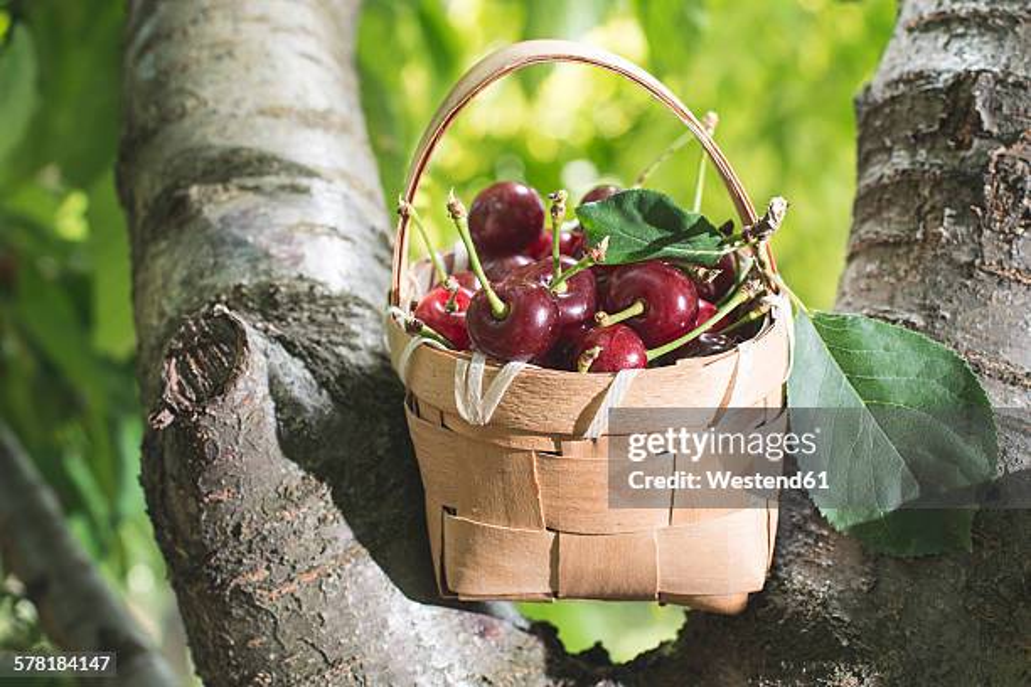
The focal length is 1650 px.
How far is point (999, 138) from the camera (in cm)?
52.3
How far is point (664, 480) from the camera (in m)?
0.44
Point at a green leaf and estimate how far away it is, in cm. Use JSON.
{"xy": [890, 430], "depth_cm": 47.1}
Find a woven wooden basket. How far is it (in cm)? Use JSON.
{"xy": [544, 420], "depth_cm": 43.6}
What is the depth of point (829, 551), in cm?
47.9
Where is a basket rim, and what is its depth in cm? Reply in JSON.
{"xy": [597, 374], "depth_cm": 42.6}
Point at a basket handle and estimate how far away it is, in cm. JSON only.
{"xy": [523, 61], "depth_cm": 45.6}
